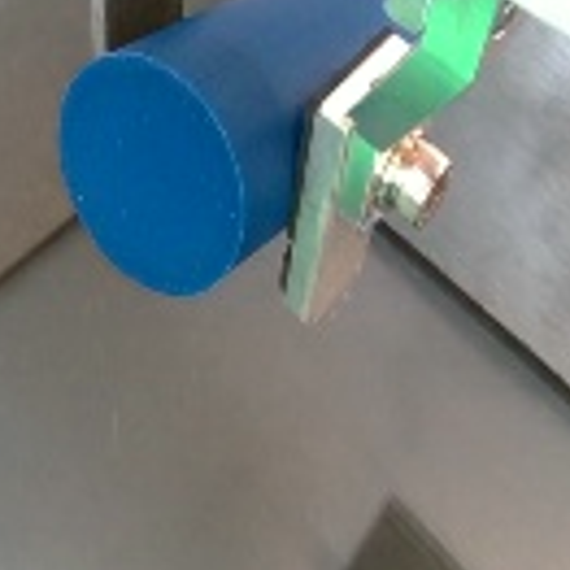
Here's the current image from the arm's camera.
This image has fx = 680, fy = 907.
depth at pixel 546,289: 14.8 in
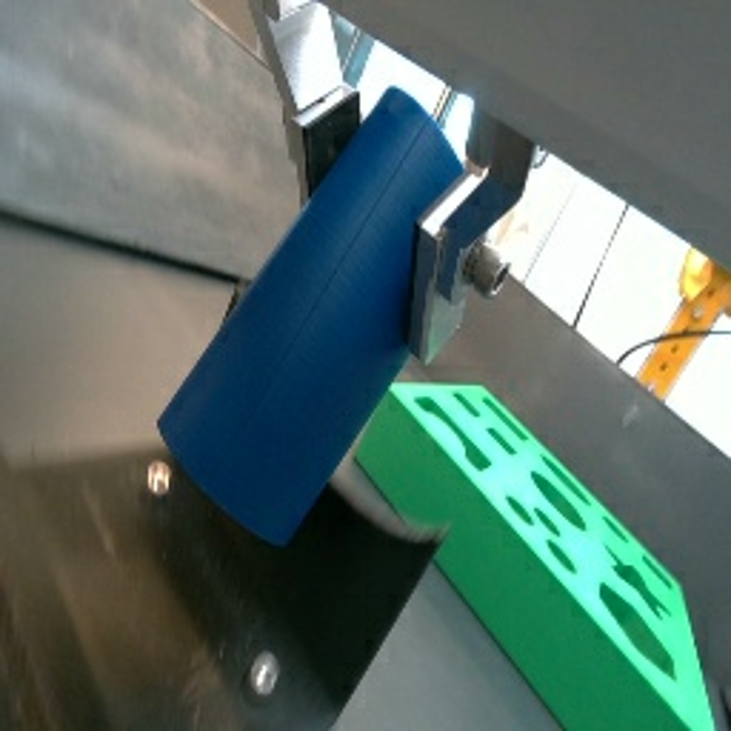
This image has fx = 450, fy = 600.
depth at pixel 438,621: 9.9 in
